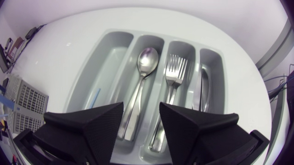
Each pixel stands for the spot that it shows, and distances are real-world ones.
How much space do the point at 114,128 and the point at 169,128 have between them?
2.07 inches

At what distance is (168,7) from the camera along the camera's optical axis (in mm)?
383

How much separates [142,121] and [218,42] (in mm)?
336

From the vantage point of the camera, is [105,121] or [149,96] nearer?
[105,121]

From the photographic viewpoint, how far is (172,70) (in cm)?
22.1

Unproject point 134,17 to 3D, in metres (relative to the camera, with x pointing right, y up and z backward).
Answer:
(-0.034, 0.230, -0.351)

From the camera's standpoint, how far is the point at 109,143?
0.078m

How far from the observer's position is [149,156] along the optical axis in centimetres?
12.3

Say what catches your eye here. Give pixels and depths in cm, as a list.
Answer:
- drawer organizer (110, 55): 25.9 cm

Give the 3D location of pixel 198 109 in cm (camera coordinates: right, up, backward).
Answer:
(10.9, -6.3, -17.8)

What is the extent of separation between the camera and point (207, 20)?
1.202 ft

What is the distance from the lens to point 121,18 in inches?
13.96

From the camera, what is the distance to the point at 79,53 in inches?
11.16

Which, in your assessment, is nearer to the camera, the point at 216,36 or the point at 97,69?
the point at 97,69

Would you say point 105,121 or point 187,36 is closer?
point 105,121

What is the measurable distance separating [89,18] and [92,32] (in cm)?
15.1

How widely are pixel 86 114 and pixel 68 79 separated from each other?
0.246 meters

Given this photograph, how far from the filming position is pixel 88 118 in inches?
2.22
